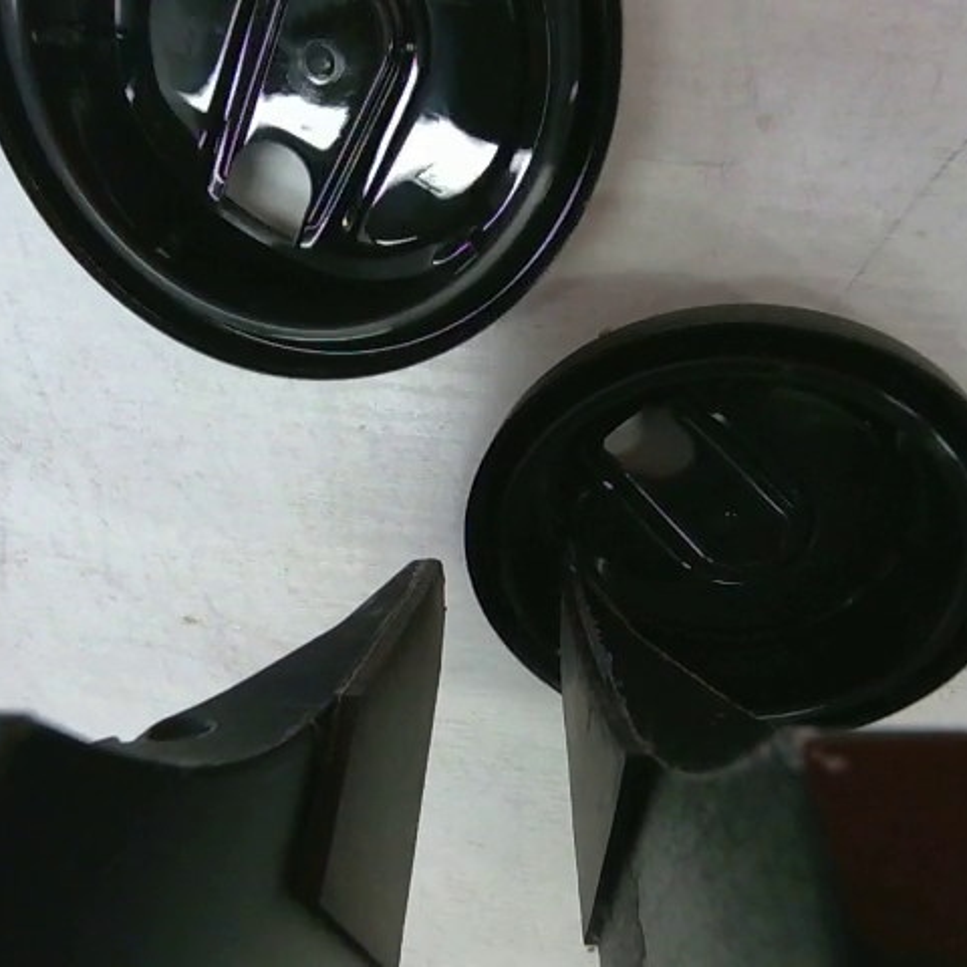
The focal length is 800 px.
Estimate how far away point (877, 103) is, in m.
0.118
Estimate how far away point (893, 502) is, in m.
0.136
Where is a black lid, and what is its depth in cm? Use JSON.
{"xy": [424, 140], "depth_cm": 12.2}
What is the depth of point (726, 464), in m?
0.140
